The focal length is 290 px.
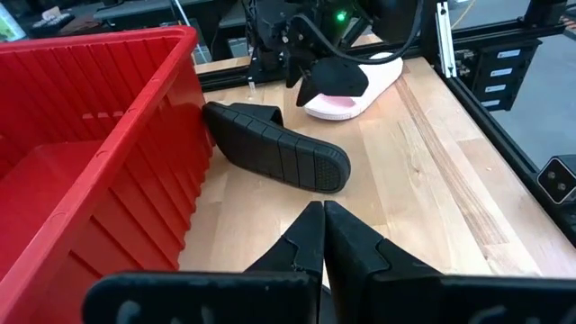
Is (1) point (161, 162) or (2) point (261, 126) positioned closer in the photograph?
(1) point (161, 162)

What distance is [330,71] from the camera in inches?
12.83

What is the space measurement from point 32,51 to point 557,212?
807 mm

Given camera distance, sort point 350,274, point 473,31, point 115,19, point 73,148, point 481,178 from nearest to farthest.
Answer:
1. point 350,274
2. point 481,178
3. point 73,148
4. point 473,31
5. point 115,19

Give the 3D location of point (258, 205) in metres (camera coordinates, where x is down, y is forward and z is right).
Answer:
(0.062, 0.442, -0.048)

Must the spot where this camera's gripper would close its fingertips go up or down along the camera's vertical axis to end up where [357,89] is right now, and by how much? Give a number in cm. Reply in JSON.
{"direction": "up", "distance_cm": 10.8}

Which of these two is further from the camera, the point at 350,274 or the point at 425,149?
the point at 425,149

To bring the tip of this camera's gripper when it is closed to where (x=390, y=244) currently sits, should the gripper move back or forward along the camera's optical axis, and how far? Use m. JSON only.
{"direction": "back", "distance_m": 0.039}

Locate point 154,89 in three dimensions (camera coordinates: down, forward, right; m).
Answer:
(-0.084, 0.325, -0.153)

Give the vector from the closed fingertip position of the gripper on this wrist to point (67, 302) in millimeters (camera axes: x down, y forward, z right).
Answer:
(79, 95, -168)

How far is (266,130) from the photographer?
41.5 cm

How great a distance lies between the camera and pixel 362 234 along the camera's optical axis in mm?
76

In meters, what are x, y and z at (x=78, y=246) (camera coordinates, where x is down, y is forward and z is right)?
(0.061, 0.215, -0.158)

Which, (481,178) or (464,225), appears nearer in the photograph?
(464,225)

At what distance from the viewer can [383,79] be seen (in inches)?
23.54

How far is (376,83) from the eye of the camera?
1.930 ft

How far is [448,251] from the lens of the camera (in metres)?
0.340

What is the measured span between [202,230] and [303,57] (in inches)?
11.07

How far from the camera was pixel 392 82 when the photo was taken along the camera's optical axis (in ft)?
2.044

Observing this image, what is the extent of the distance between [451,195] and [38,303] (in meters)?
0.433

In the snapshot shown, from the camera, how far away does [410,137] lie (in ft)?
1.615

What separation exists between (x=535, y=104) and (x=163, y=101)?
2.167m

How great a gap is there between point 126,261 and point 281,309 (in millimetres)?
297

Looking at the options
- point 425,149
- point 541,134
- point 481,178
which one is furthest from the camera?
point 541,134

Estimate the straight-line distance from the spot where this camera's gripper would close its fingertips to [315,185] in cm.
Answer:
32.0

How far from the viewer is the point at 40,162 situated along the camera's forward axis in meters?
0.581

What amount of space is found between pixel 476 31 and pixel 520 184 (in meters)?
0.482
